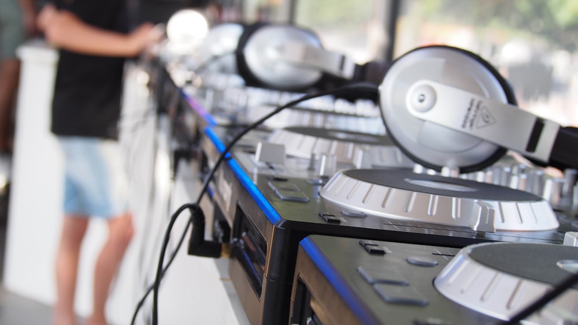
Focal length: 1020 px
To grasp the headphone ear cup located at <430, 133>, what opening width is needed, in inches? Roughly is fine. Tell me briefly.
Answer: About 4 inches, judging by the image.
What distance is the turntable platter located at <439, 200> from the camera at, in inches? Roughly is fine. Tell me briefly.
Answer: 24 inches.
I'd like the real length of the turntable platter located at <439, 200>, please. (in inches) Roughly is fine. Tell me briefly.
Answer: About 6 inches.
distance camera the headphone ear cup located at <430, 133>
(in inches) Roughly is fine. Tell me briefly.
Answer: 29 inches, roughly.
